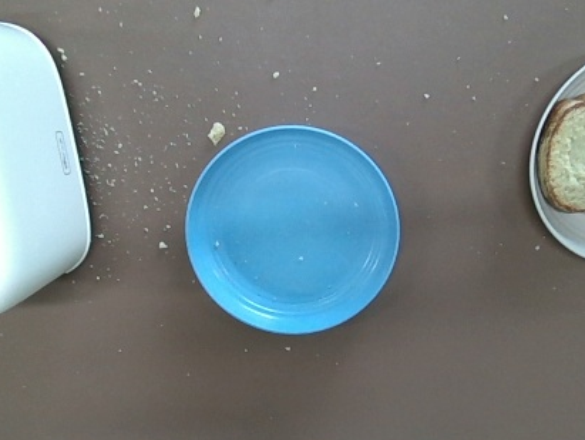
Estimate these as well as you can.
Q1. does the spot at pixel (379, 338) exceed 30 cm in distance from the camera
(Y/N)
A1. Y

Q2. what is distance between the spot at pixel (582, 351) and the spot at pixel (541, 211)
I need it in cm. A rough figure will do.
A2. 16

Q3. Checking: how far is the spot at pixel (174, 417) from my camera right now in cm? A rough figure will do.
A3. 58

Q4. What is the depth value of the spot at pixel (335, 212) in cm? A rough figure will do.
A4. 52

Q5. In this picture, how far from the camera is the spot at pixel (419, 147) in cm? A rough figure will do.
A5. 52

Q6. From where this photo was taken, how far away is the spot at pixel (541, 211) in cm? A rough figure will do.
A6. 50

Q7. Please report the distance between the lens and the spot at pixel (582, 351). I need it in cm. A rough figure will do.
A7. 55

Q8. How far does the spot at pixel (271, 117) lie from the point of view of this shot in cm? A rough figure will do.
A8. 51

